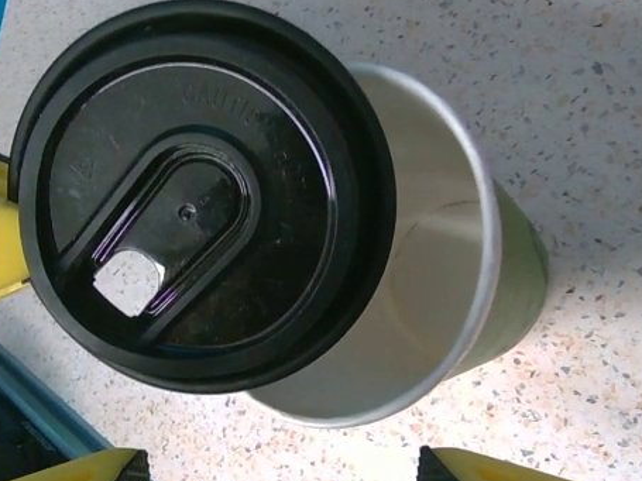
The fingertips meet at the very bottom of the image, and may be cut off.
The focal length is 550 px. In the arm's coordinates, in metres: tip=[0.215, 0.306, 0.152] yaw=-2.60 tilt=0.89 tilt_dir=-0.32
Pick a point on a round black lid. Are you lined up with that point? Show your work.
Round black lid: at (195, 195)
Where the gripper would land if it went straight down: (524, 412)
Gap right in the picture ≈ -0.021 m
Gap up in the picture ≈ 0.053 m
Picture right, in the arm's axes = (cos(yaw), sin(yaw)) = (cos(-2.60), sin(-2.60)) = (-0.857, -0.516)
Picture up, in the arm's axes = (-sin(yaw), cos(yaw)) = (0.516, -0.857)
Move = gap right × picture right + gap up × picture up = -0.021 × (-0.857, -0.516) + 0.053 × (0.516, -0.857) = (0.045, -0.035) m
Target = tip + move = (0.215, 0.306) + (0.045, -0.035) = (0.260, 0.271) m
Distance to move = √(0.045² + (-0.035)²) = 0.057 m
Lined up (within 0.02 m)? 0.057 ≥ 0.02, so no
